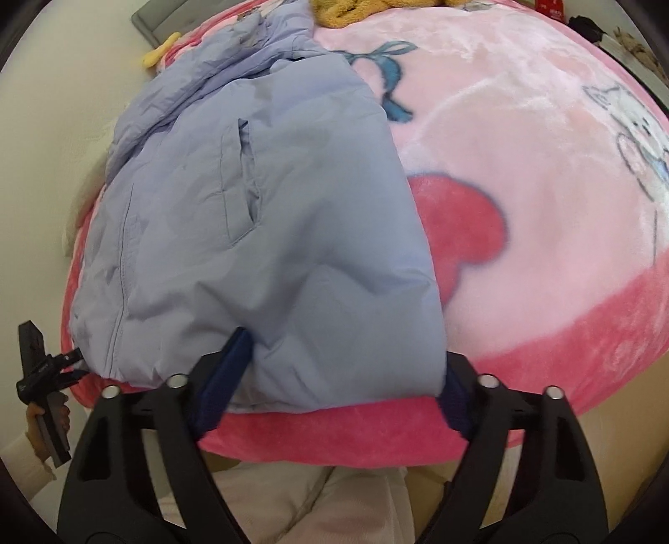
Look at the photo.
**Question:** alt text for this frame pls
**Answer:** A light blue-grey jacket lies on a pink patterned blanket, with dark gripper jaws at its near edge.

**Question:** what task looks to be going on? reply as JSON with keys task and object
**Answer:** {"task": "handling or folding a garment on a bed", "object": "light blue-grey jacket"}

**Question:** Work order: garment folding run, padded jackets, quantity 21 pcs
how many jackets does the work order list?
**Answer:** 21 pcs

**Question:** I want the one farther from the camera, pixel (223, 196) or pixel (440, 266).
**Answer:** pixel (223, 196)

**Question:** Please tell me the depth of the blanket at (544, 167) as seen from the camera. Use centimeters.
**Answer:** 11.0cm

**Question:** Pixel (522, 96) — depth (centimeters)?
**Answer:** 12.8cm

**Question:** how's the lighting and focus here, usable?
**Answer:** Yes, the lighting is soft and fairly even, and the main item is clear enough to see its seams and pocket.

